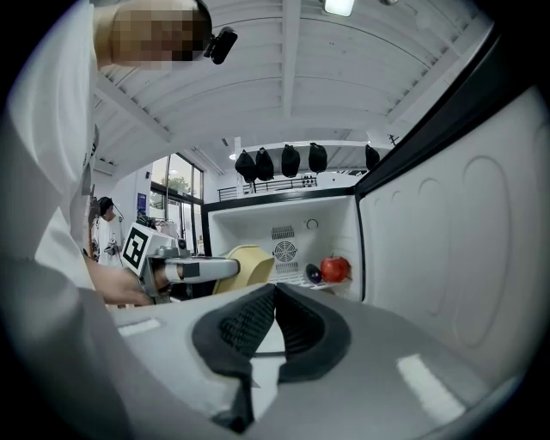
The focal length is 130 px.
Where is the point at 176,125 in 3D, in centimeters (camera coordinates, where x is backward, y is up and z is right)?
(-149.5, 150.3, -157.7)

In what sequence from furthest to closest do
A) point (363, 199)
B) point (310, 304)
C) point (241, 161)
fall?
point (241, 161)
point (363, 199)
point (310, 304)

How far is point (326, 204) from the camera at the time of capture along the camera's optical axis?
14.47 inches

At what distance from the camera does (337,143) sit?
1015 millimetres

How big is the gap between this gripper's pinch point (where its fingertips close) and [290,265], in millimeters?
422

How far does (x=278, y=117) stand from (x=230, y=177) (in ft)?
18.411

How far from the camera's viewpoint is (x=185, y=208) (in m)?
4.681

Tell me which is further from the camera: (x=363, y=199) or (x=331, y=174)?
(x=331, y=174)

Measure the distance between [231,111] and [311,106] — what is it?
123.8 cm

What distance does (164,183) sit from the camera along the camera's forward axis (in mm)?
3602

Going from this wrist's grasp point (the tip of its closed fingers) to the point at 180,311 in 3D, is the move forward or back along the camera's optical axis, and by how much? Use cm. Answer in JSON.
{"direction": "back", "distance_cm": 6.1}

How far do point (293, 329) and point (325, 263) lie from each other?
1.010ft

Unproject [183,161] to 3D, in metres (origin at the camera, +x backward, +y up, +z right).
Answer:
(-4.388, 2.332, -3.747)

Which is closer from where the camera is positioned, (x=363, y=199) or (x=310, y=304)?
(x=310, y=304)

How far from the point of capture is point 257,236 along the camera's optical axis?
51.0 cm

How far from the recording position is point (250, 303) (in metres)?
0.072

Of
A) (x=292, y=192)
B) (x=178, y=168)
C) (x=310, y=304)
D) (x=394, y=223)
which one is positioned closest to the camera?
(x=310, y=304)

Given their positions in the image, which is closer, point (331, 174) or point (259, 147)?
point (259, 147)

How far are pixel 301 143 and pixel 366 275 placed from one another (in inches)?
42.43

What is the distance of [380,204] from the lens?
19.1 centimetres

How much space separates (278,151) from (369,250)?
1064mm

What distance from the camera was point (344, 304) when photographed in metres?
0.065

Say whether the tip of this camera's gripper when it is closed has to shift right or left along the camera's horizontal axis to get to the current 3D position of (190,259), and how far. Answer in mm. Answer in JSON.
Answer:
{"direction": "left", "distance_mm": 112}

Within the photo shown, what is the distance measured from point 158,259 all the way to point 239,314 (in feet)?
0.559

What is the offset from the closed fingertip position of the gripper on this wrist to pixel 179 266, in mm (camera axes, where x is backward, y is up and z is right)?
(-41, -12, -124)

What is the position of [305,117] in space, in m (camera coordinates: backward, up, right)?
(-1.698, 1.595, 0.468)

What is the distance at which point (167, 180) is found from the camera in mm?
3647
